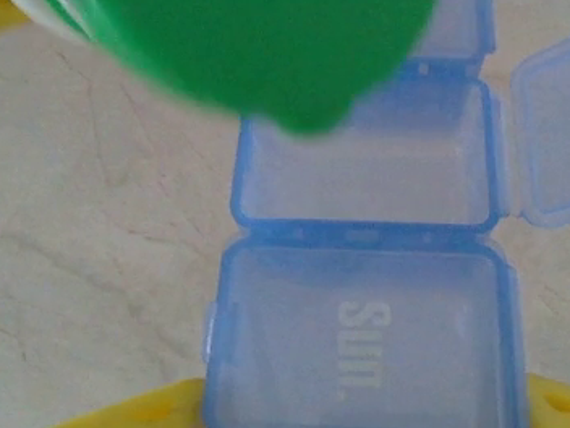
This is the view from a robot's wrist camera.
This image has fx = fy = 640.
Which is farther away in this picture, pixel (180,159) or pixel (405,253)? Answer: pixel (180,159)
Camera-to-pixel (407,320) range in mm? Leave out the unit. Answer: 79
How far away does pixel (472,370) sit from the point where this was shot in mm? Leave out the unit. Answer: 76
